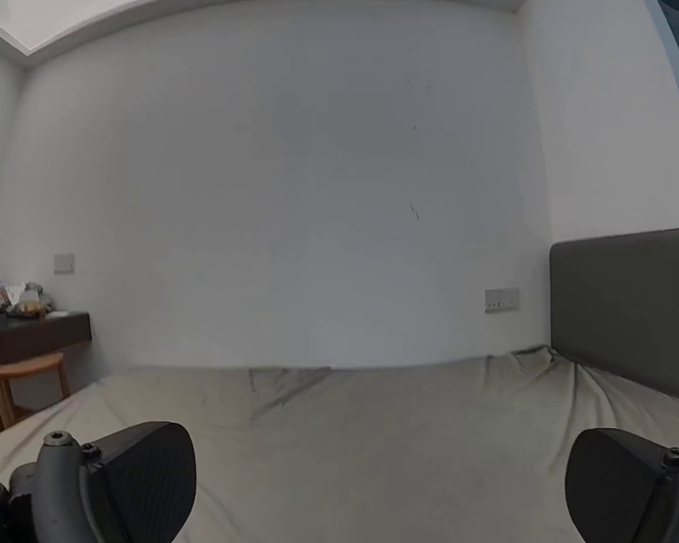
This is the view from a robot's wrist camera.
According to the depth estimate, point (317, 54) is 1.4 meters from the camera.
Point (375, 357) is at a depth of 1.4 meters.
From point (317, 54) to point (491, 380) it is 1.6 meters.
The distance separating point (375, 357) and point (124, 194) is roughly 1.4 meters.
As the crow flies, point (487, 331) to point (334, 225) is 0.8 meters.
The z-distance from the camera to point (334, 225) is 1.4 meters.
